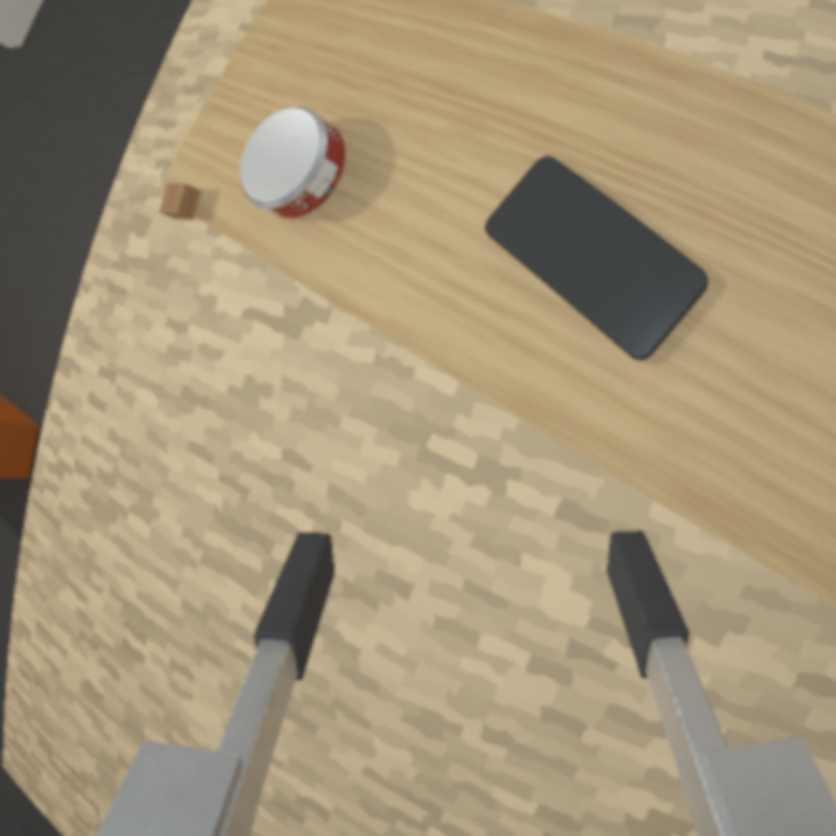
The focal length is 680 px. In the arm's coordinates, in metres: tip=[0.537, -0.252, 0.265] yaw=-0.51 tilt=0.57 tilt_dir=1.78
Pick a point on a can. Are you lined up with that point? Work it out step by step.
Can: pixel (292, 162)
Going straight down, the gripper lands at: (638, 496)
Error right in the picture ~ -0.235 m
Error up in the picture ~ 0.238 m
Picture right, in the arm's axes = (cos(yaw), sin(yaw)) = (cos(-0.51), sin(-0.51)) = (0.873, -0.488)
Picture up, in the arm's axes = (-sin(yaw), cos(yaw)) = (0.488, 0.873)
Move = error right * picture right + error up * picture up = -0.235 * (0.873, -0.488) + 0.238 * (0.488, 0.873) = (-0.089, 0.322) m
Goal = tip + move = (0.537, -0.252) + (-0.089, 0.322) = (0.448, 0.070) m
Distance to move = sqrt((-0.089)**2 + 0.322**2) = 0.334 m
Lined up (within 0.02 m)? 0.334 >= 0.02, so no
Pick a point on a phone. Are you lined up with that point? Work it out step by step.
Phone: pixel (596, 257)
Going straight down, the gripper lands at: (638, 496)
Error right in the picture ~ -0.019 m
Error up in the picture ~ 0.145 m
Picture right, in the arm's axes = (cos(yaw), sin(yaw)) = (cos(-0.51), sin(-0.51)) = (0.873, -0.488)
Picture up, in the arm's axes = (-sin(yaw), cos(yaw)) = (0.488, 0.873)
Move = error right * picture right + error up * picture up = -0.019 * (0.873, -0.488) + 0.145 * (0.488, 0.873) = (0.054, 0.136) m
Goal = tip + move = (0.537, -0.252) + (0.054, 0.136) = (0.591, -0.116) m
Distance to move = sqrt(0.054**2 + 0.136**2) = 0.146 m
Lined up (within 0.02 m)? 0.146 >= 0.02, so no
